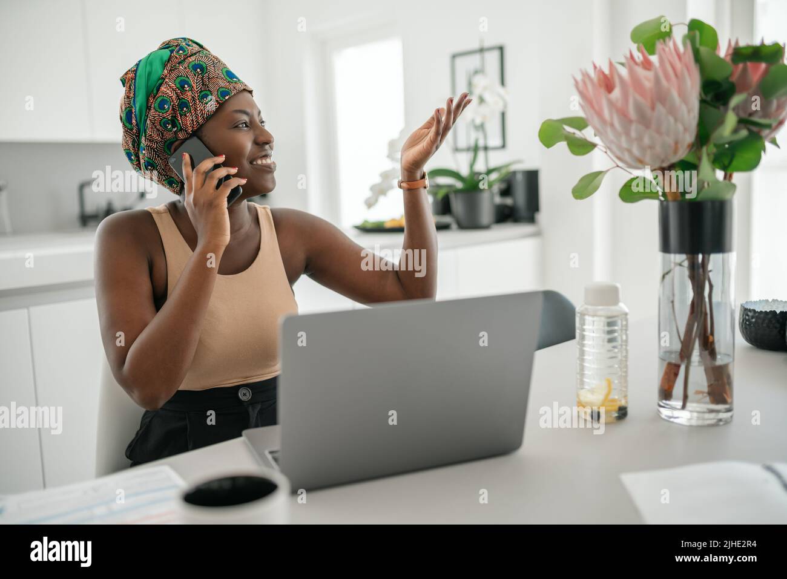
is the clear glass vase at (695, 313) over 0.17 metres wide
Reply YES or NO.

NO

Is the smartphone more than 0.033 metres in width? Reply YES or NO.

YES

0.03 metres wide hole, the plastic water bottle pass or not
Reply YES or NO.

NO

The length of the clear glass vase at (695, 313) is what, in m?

about 0.30 metres

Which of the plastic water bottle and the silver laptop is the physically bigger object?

the silver laptop

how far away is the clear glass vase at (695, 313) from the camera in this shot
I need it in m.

about 1.47 metres

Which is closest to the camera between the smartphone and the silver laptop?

the silver laptop

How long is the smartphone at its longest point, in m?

about 0.13 metres

